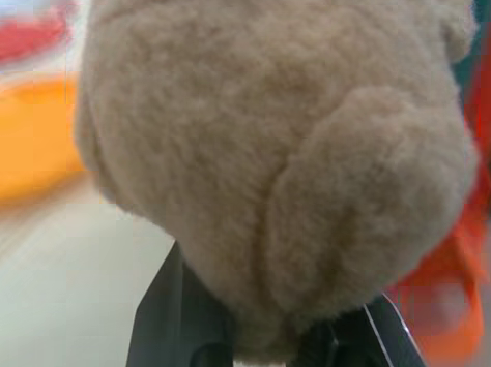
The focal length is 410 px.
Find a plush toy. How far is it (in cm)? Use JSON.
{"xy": [283, 126], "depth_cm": 5.3}
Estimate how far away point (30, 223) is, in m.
0.300
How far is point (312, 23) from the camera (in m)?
0.055
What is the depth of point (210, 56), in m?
0.055
